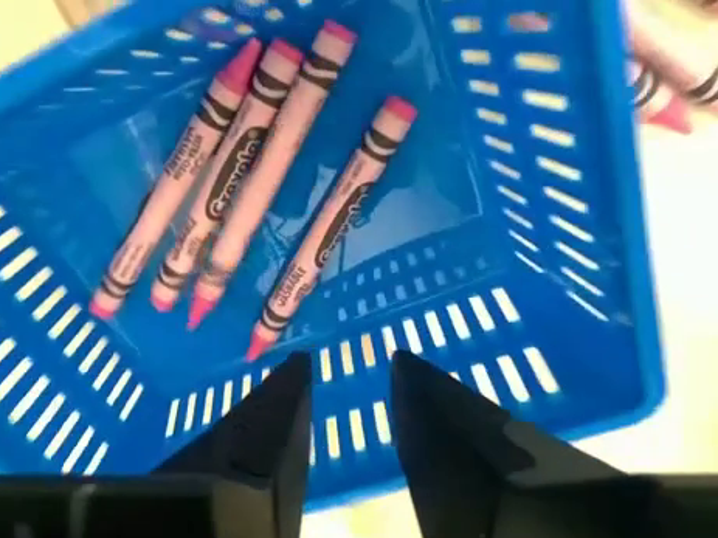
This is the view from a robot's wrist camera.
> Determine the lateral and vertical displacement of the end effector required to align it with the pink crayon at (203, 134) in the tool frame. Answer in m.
left: 0.036 meters, then up: 0.046 meters
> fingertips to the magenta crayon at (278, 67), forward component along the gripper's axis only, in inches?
1.1 inches
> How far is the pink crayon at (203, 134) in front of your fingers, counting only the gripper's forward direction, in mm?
32 millimeters
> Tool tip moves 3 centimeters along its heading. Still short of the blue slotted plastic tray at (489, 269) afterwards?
yes
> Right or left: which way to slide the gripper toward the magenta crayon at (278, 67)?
left
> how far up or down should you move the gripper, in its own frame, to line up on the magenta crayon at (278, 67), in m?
up: 0.061 meters
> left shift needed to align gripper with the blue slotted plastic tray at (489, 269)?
no
